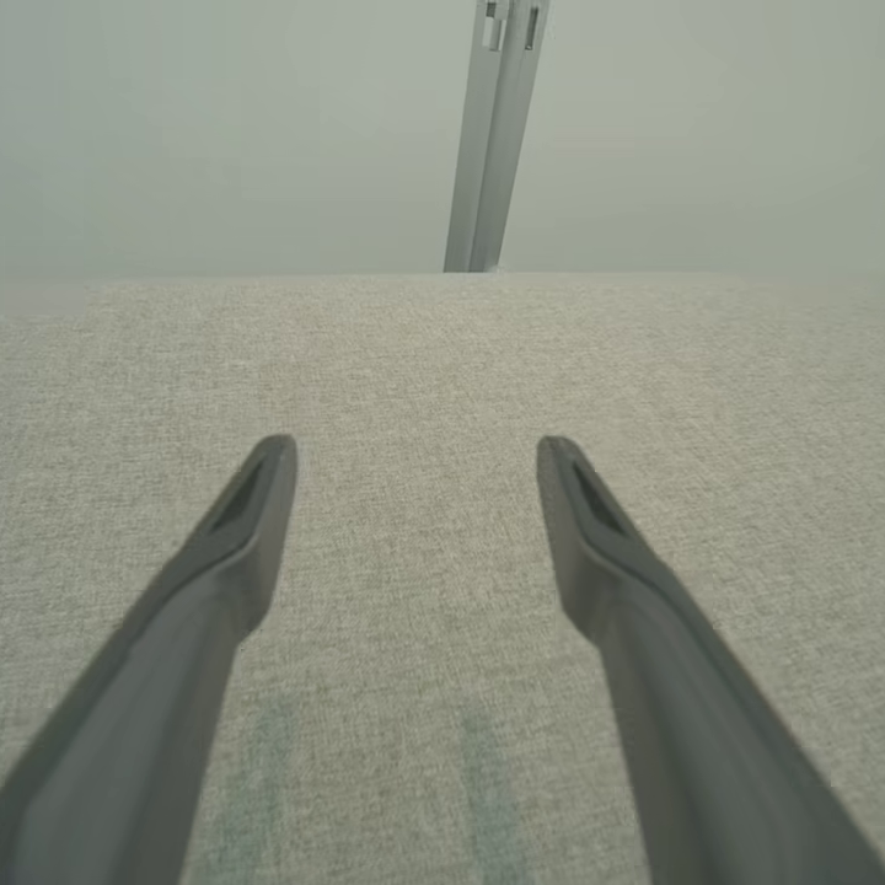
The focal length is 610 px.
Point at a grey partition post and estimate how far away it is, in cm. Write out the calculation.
Pixel: (477, 176)
Opposite edges: (461, 131), (522, 138)
Size in the image = sqrt((522 - 461)^2 + (138 - 131)^2) = 61 px
Real size: about 6.5 cm
Depth = focal length * real size / size in the image = 610 * 6.5 / 61 = 65.0 cm
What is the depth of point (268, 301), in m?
0.30
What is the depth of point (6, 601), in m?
0.15
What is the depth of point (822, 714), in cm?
15.3
